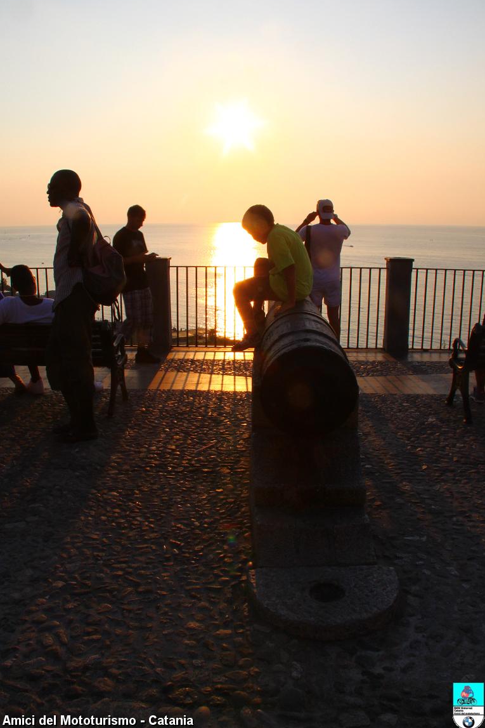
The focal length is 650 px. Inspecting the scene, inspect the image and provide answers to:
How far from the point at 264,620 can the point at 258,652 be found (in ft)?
0.85

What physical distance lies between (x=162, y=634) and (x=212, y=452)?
2.75 metres

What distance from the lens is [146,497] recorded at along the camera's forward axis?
499 centimetres

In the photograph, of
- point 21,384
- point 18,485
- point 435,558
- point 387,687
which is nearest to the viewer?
point 387,687

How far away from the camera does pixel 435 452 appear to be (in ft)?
19.7

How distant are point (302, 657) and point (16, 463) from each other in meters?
3.40

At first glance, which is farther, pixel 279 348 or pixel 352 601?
pixel 279 348

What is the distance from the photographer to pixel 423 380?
908 cm

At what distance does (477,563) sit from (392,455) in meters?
1.99

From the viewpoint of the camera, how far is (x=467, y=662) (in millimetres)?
3075

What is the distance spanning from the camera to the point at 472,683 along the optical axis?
2.92m

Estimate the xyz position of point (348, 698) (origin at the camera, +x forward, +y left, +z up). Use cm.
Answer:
(283, -46, -144)

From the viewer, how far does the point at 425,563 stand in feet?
13.1

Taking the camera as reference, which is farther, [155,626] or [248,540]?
[248,540]

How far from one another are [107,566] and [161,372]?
551cm

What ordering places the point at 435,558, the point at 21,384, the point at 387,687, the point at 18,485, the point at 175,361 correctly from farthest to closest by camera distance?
the point at 175,361, the point at 21,384, the point at 18,485, the point at 435,558, the point at 387,687

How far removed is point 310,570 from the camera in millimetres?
3743

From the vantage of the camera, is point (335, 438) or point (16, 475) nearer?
point (335, 438)

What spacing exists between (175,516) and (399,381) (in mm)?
5168

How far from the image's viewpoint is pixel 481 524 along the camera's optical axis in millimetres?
4514

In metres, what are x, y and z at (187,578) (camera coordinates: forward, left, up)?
(3.83, 0.32, -1.25)

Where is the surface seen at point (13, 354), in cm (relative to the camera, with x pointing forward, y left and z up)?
(702, 245, 10)

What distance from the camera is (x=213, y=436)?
6453 millimetres
